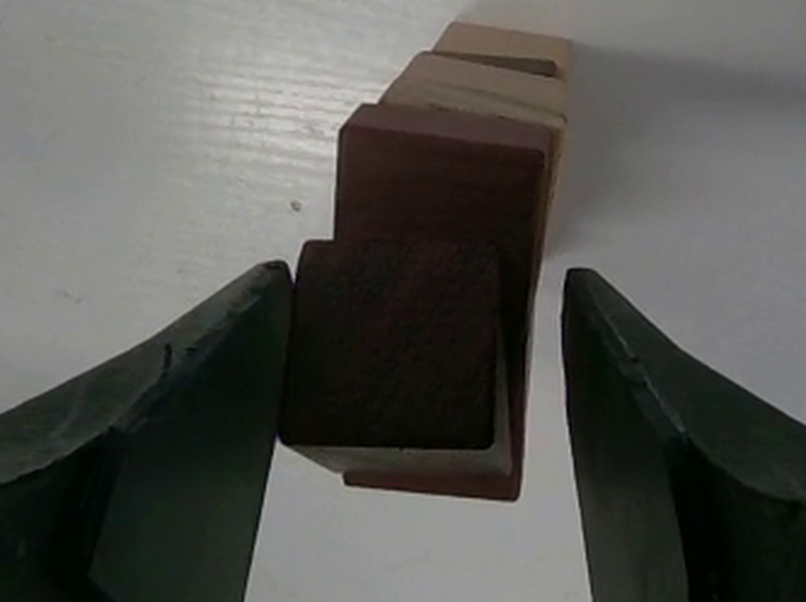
Euclidean distance to the dark reddish-brown cube @ (395, 346) from fingertips (centimetres): 2
